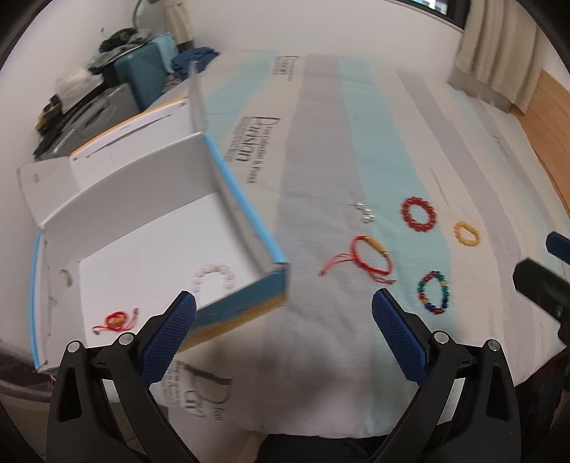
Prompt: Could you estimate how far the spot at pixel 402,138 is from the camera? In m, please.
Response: ~0.478 m.

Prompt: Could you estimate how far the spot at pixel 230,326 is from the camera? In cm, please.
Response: ~22.9 cm.

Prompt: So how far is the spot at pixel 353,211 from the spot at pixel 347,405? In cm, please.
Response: ~28.3 cm.

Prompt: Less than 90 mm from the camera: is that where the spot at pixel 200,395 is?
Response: No.

